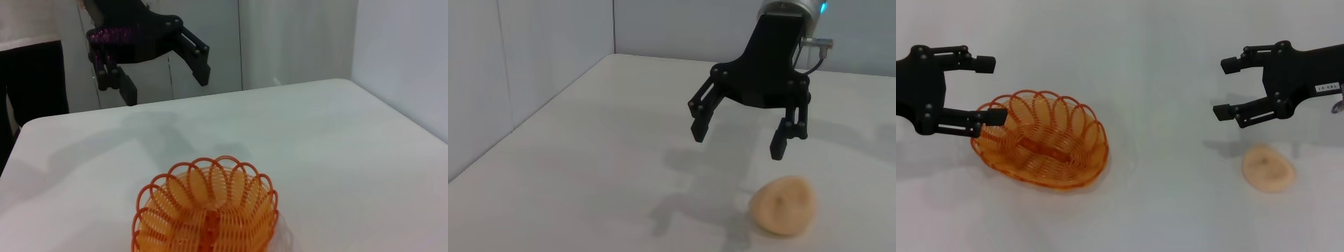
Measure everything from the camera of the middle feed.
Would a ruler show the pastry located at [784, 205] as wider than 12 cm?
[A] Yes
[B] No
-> B
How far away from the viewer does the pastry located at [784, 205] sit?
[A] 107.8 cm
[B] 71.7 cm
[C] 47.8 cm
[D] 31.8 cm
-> C
